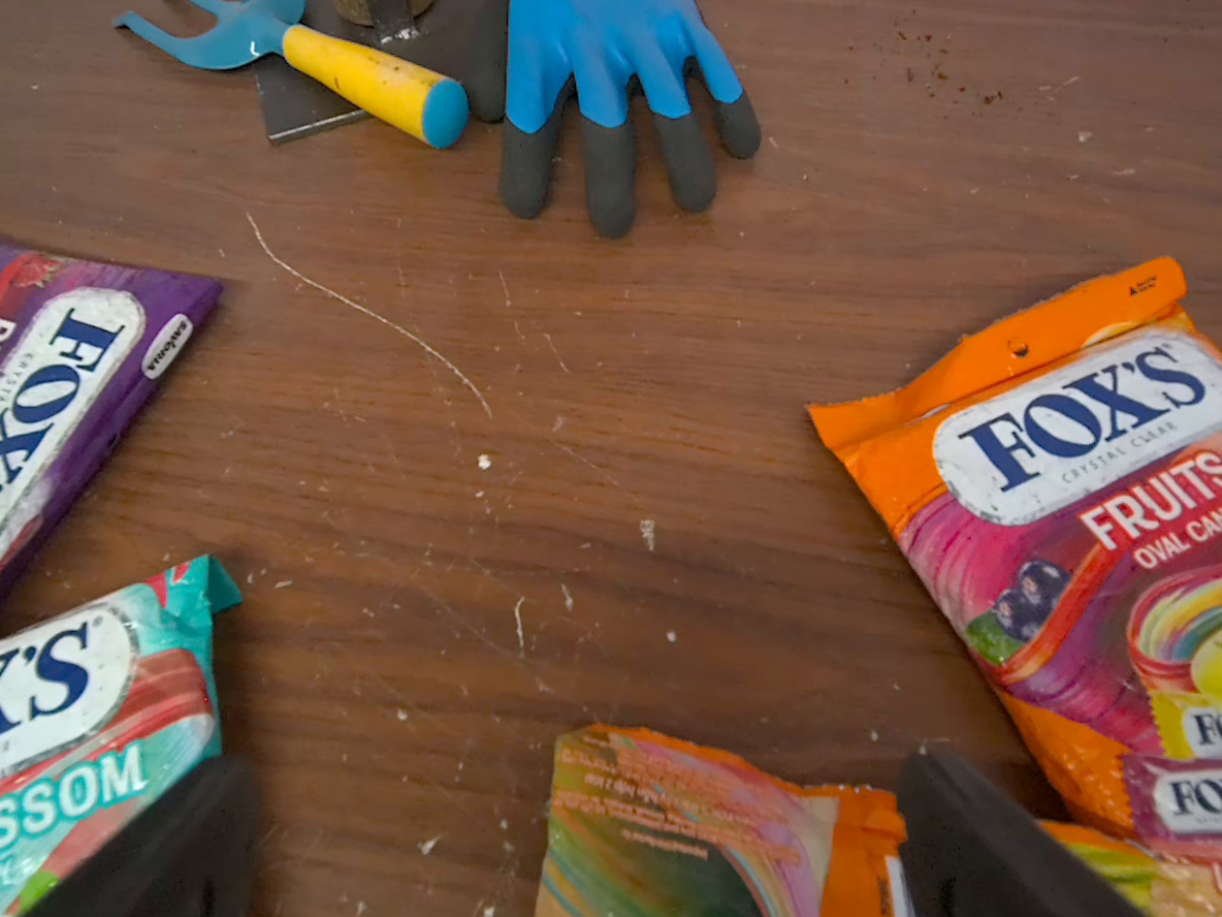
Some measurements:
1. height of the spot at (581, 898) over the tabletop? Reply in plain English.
Its height is 18 millimetres.
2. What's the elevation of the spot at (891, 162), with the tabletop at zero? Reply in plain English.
Its height is 0 millimetres.
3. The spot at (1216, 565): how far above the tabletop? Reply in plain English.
Its height is 23 millimetres.
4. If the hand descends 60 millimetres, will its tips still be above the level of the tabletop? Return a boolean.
True
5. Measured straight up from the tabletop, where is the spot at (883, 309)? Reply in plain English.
Its height is 0 millimetres.
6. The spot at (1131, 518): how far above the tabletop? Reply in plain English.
Its height is 21 millimetres.
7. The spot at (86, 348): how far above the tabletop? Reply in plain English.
It's 20 millimetres up.
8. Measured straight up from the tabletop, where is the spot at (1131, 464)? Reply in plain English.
Its height is 22 millimetres.
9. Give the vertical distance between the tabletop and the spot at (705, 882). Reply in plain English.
It's 22 millimetres up.
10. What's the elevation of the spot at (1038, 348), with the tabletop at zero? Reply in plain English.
Its height is 15 millimetres.
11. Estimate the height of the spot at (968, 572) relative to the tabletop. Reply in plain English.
It's 18 millimetres up.
